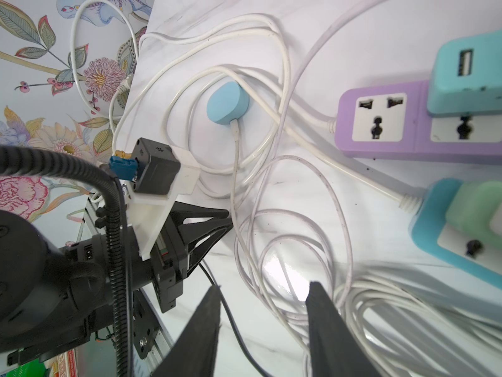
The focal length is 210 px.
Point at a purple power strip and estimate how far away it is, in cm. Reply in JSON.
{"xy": [418, 130], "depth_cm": 14.6}
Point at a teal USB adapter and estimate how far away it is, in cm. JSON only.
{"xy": [490, 75], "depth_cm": 9.7}
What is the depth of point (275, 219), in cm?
23.7
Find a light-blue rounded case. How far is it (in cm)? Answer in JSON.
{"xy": [227, 102], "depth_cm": 27.0}
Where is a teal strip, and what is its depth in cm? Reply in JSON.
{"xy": [483, 254], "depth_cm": 12.3}
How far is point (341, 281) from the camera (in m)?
0.192
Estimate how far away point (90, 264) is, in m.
0.170
